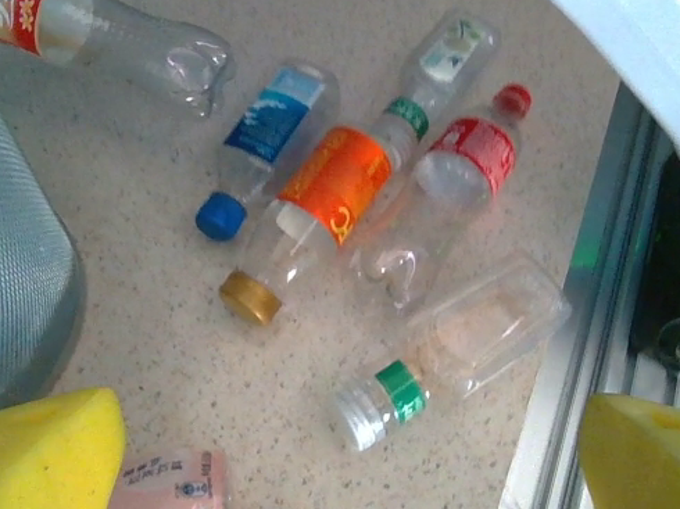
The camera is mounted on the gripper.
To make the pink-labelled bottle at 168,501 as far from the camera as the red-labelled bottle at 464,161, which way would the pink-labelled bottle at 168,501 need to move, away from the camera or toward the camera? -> Away from the camera
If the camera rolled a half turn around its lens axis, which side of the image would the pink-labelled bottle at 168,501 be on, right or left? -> Right
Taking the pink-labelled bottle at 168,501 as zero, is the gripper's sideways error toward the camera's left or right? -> Right
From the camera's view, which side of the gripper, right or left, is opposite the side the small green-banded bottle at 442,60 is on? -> Left
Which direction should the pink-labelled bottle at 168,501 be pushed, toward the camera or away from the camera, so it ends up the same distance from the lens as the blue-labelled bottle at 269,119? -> Away from the camera
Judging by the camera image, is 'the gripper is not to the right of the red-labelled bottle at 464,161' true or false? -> True
